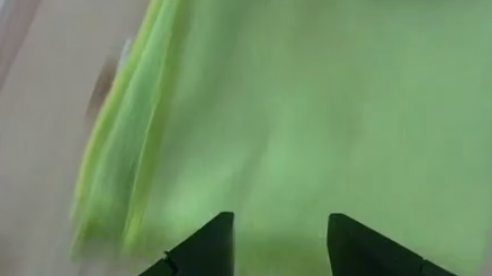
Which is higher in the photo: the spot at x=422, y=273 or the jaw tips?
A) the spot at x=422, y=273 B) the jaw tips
B
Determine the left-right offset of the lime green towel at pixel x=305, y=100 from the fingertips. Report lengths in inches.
0.5in right
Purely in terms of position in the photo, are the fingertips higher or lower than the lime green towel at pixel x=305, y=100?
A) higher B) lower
B
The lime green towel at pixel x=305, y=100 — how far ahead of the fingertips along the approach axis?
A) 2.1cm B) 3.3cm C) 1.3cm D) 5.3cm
D
